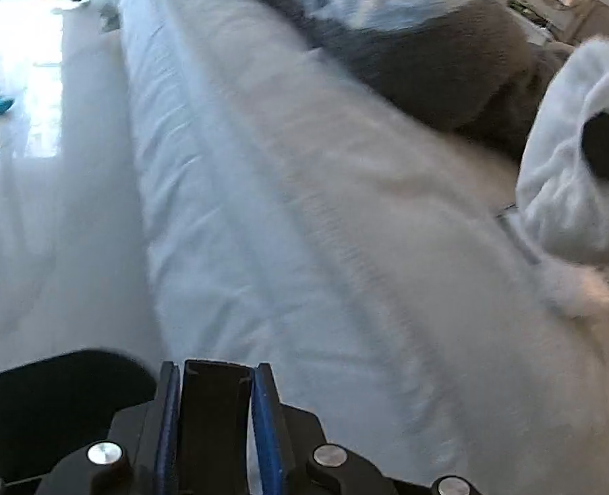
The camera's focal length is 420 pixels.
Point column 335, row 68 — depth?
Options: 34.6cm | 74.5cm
34.6cm
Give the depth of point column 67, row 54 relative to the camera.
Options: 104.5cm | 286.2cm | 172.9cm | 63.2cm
104.5cm
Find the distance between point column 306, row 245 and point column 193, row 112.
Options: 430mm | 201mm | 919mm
201mm
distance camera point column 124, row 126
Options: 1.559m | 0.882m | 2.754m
0.882m
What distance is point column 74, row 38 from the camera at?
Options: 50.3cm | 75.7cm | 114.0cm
114.0cm
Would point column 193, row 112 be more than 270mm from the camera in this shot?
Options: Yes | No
Yes
